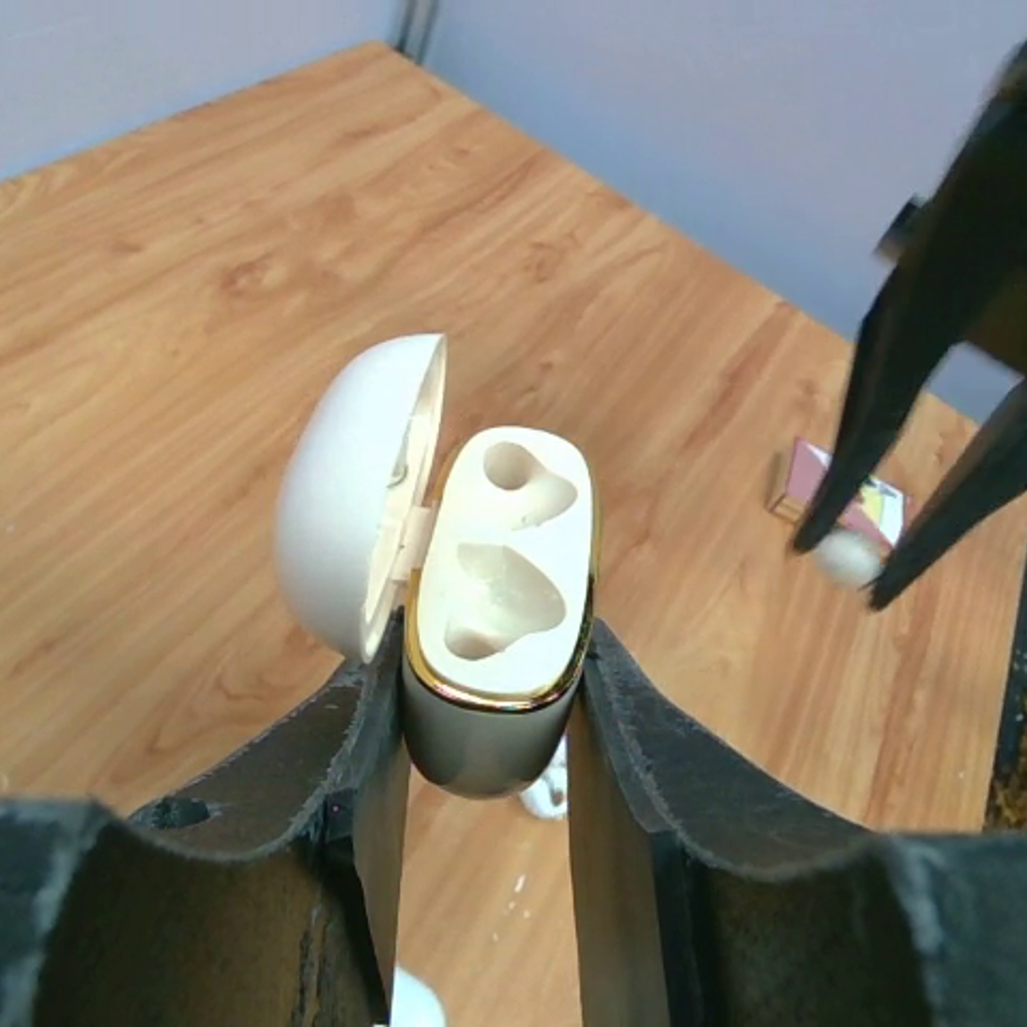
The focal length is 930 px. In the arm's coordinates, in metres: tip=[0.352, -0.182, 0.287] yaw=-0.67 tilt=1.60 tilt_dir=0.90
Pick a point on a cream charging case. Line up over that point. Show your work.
Cream charging case: at (476, 555)
Going straight down, the gripper lands at: (493, 630)
Error right in the picture ≈ -0.011 m
Error up in the picture ≈ -0.010 m (measured in the arm's xy plane; from this camera angle, the point appears above the landing spot)
Picture right, in the arm's axes = (cos(yaw), sin(yaw)) = (cos(-0.67), sin(-0.67)) = (0.784, -0.621)
Picture up, in the arm's axes = (-sin(yaw), cos(yaw)) = (0.621, 0.784)
Move = error right * picture right + error up * picture up = -0.011 * (0.784, -0.621) + (-0.010) * (0.621, 0.784) = (-0.015, -0.001) m
Target = tip + move = (0.352, -0.182) + (-0.015, -0.001) = (0.337, -0.183) m
Distance to move = sqrt((-0.015)^2 + (-0.001)^2) = 0.015 m
Lined up before moving (within 0.02 m)? 0.015 < 0.02, so yes
